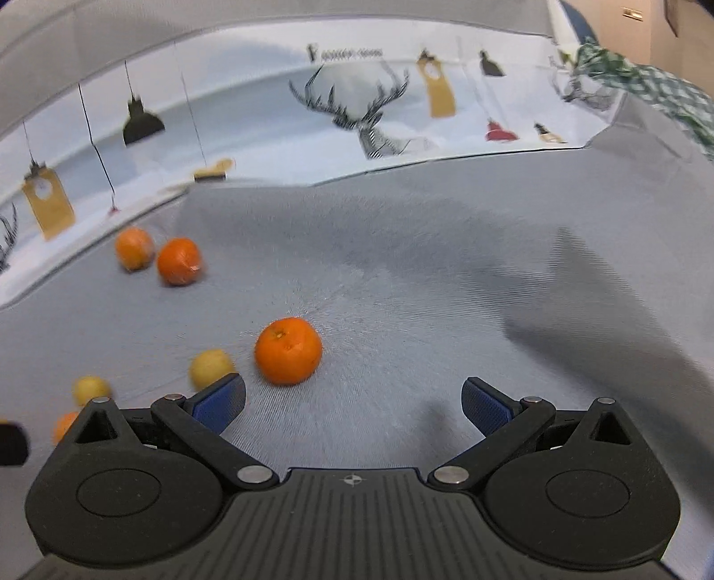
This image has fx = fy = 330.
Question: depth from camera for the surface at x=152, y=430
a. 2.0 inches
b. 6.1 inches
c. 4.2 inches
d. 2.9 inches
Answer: d

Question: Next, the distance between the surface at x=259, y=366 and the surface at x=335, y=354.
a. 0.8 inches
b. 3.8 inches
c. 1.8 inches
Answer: c

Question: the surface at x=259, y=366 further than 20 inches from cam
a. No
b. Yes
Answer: a

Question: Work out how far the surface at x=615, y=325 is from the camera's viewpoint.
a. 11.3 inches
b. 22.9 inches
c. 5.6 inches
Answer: c

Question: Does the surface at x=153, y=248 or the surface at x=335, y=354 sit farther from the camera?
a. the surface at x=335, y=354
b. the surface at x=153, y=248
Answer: b

